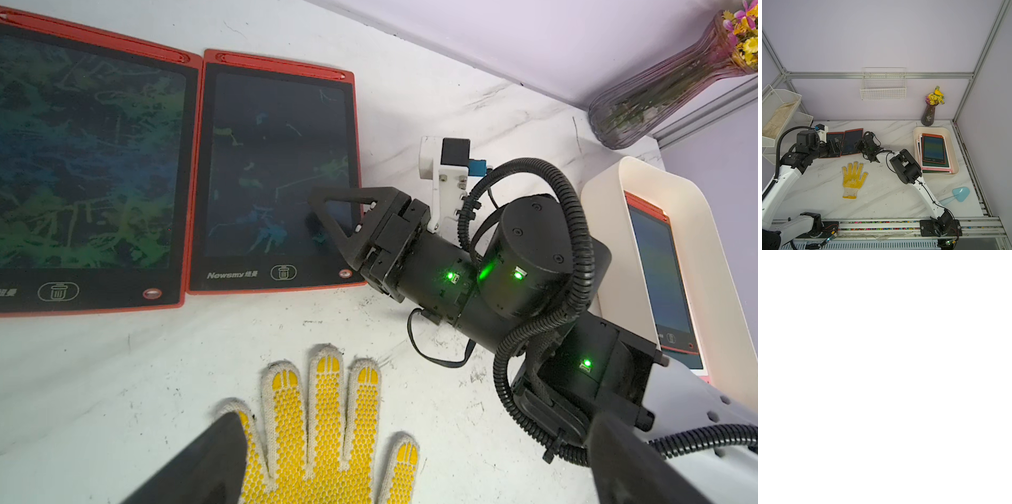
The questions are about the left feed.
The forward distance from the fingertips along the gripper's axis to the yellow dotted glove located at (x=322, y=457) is 0.12 m.
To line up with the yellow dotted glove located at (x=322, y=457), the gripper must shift left.
